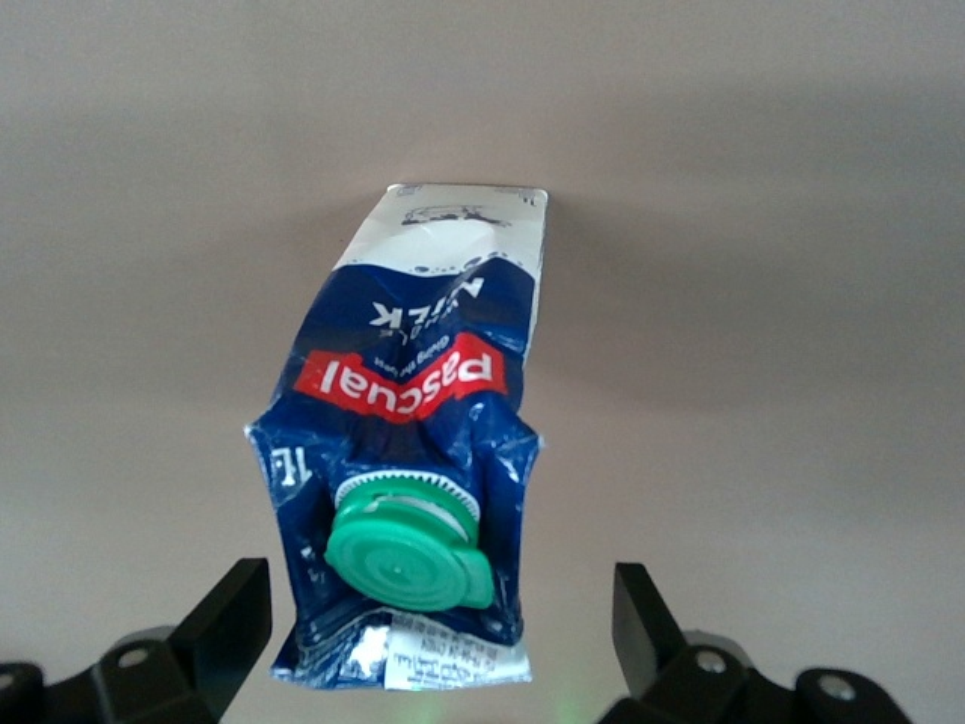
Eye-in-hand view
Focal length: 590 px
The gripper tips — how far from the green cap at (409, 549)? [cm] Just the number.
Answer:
5.8
